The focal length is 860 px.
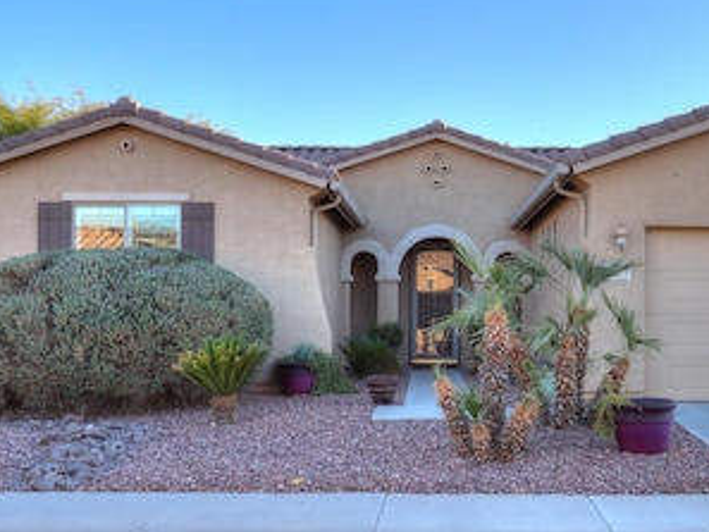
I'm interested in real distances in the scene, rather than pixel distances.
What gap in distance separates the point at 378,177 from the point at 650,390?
7333mm

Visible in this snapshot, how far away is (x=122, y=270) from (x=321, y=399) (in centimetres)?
306

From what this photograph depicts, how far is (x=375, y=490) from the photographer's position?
7.02 metres

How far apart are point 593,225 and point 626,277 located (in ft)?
2.71

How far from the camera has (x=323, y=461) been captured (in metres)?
7.90

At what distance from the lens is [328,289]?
14.4 m

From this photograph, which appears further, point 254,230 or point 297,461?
point 254,230

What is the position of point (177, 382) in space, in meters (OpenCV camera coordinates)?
(-2.11, 1.43, 10.80)

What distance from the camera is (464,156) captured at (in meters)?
16.5

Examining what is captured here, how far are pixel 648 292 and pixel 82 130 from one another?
8443mm

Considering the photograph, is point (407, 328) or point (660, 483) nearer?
point (660, 483)

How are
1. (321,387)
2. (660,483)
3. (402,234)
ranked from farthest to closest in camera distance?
1. (402,234)
2. (321,387)
3. (660,483)

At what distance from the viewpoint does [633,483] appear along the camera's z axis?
6877 mm

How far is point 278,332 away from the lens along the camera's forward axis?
42.4ft

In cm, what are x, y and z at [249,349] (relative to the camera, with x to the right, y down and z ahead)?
(-117, 96, 1004)

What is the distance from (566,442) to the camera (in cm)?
831

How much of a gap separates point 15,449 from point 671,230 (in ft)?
26.9

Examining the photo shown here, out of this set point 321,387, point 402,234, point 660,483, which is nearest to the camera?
point 660,483

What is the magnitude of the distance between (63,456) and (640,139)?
7.67 metres

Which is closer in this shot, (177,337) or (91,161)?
(177,337)

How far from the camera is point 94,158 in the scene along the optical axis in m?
13.4

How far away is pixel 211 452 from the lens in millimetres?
8486

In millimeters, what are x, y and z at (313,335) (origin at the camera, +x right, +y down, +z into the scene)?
(-574, 1034, 12913)
